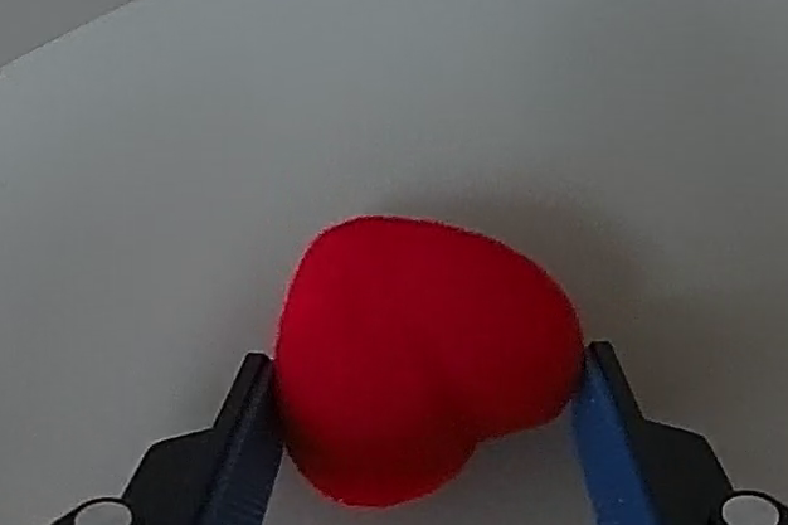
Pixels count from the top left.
Input: how wide would u say the red heart-shaped cushion is
Output: Around 0.044 m, I'd say.
Input: What is the depth value of the red heart-shaped cushion?
Output: It's about 0.110 m away.
